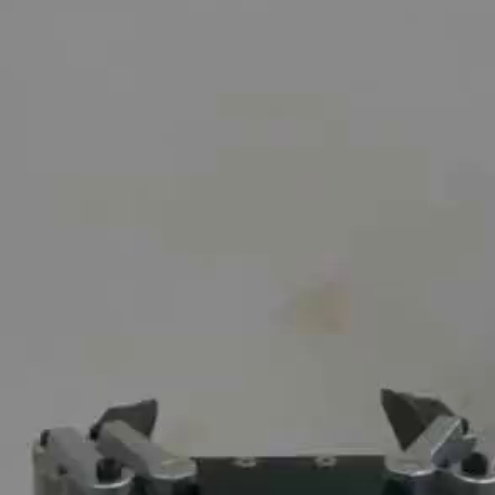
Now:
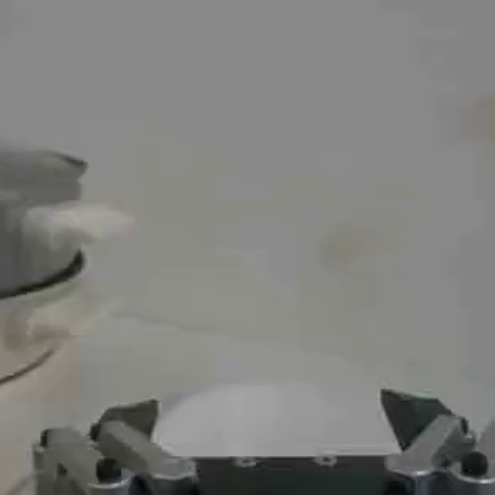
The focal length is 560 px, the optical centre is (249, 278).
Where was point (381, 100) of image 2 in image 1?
[209, 298]
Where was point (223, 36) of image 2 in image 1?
[44, 244]
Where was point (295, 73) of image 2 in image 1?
[121, 277]
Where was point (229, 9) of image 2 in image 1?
[50, 218]
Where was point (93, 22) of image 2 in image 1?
out of view
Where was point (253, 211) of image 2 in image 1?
[86, 419]
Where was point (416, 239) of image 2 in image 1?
[258, 431]
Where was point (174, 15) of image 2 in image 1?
out of view
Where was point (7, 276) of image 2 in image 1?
out of view
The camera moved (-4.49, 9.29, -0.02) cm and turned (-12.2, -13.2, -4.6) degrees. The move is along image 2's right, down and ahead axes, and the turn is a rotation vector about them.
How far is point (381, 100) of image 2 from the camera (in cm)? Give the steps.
Match in image 1: (209, 298)
Lens distortion: small
Without the rotation = (209, 298) rotated by (12.2, 13.2, 4.6) degrees = (343, 179)
Shift in y = 179 - 100 = 79 px
Pixels from centre = 179 - 278 = -99 px
Depth = (focal length * move down - pixels from centre * move ahead) / shift = (560 * 9.29 - (-99) * (-0.02)) / 79 = (5202.4 - 1.98) / 79 = 5200.42 / 79 = 65.8 cm
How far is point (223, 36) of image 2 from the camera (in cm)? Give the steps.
Match in image 1: (44, 244)
Lens distortion: small
Without the rotation = (44, 244) rotated by (12.2, 13.2, 4.6) degrees = (185, 115)
Shift in y = 115 - 36 = 79 px
Pixels from centre = 115 - 278 = -163 px
Depth = (focal length * move down - pixels from centre * move ahead) / shift = (560 * 9.29 - (-163) * (-0.02)) / 79 = (5202.4 - 3.26) / 79 = 5199.14 / 79 = 65.8 cm
